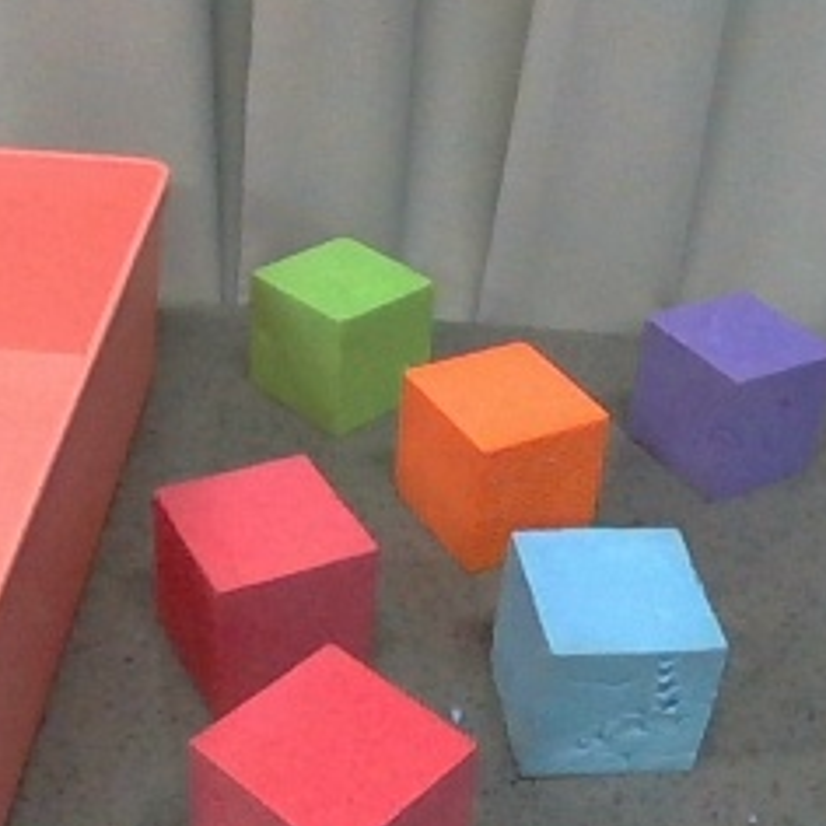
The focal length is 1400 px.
Q1. After rotating the image 360 degrees, does the red cube at <334, 796> appear to the left of the purple cube at <729, 386>?
A1. Yes.

Q2. Would the red cube at <334, 796> have a smaller row number than the purple cube at <729, 386> in an image array where row 0 is the top?
A2. No.

Q3. Suppose both were swapped for identical balls at the same spots. Which ball would appear tinier, the red cube at <334, 796> or the purple cube at <729, 386>?
A3. The purple cube.

Q4. Using only one horizontal arrow key, which one, right or left, walks a crosshair from the red cube at <334, 796> onto the purple cube at <729, 386>?
A4. Right.

